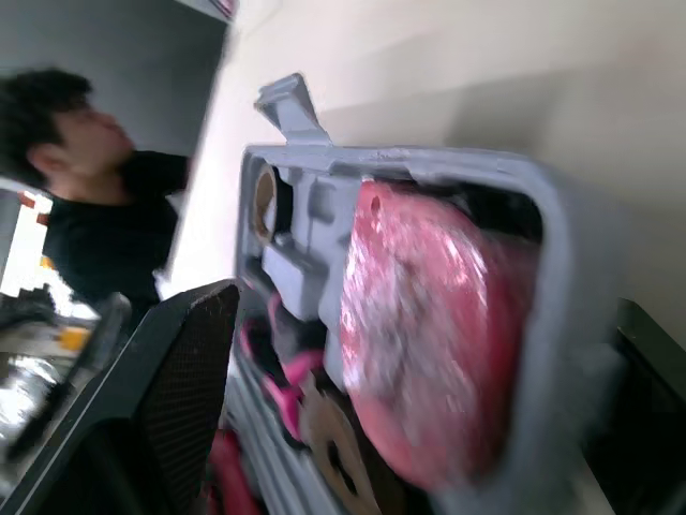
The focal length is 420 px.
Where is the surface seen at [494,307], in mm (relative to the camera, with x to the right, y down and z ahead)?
(22, 8, 62)

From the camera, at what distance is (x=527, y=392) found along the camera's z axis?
64mm

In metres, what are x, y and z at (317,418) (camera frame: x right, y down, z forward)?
(-0.010, 0.054, 0.138)

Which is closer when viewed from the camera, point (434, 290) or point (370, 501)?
point (434, 290)

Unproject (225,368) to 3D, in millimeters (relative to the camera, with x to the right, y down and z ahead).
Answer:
(-26, 24, 90)

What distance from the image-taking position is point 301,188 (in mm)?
177

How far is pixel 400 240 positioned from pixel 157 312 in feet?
0.160

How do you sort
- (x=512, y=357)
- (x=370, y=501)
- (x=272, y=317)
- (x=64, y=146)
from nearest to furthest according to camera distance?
1. (x=512, y=357)
2. (x=370, y=501)
3. (x=272, y=317)
4. (x=64, y=146)

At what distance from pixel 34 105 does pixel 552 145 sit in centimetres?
101.0

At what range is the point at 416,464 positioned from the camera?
0.268 ft

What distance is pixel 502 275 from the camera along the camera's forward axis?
0.063 meters

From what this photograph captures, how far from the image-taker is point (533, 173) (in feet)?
0.204

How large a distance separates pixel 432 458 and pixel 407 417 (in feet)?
0.037

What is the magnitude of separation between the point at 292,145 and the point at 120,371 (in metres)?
0.125

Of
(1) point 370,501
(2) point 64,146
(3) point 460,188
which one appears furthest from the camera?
(2) point 64,146

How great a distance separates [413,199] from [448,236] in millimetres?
17

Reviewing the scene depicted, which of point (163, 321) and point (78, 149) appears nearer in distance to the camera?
point (163, 321)

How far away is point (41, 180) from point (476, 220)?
103.7 cm

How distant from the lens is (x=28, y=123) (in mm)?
812

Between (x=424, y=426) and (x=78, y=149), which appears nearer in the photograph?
(x=424, y=426)

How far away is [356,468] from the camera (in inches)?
4.53

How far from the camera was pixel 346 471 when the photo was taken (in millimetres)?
120

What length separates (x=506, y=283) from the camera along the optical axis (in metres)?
0.062
